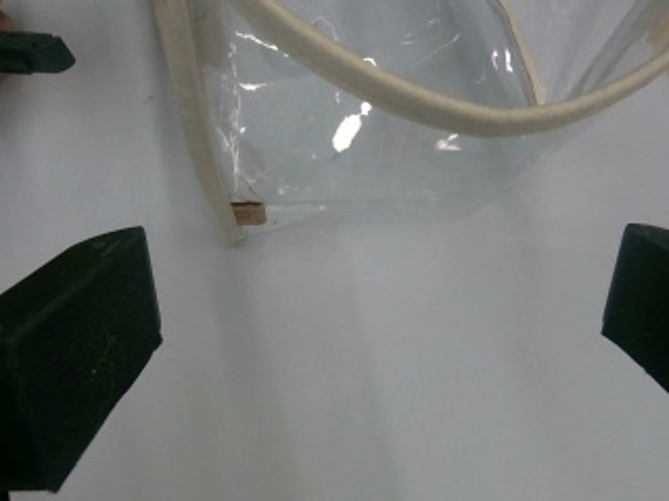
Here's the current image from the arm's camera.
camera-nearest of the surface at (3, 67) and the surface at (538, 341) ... The surface at (3, 67).
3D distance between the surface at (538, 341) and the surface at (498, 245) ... 67 millimeters.
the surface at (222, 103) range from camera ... 327 millimeters.
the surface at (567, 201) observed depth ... 304 millimeters.
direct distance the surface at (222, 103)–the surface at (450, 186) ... 172 millimeters.
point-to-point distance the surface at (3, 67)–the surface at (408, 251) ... 246 millimeters.
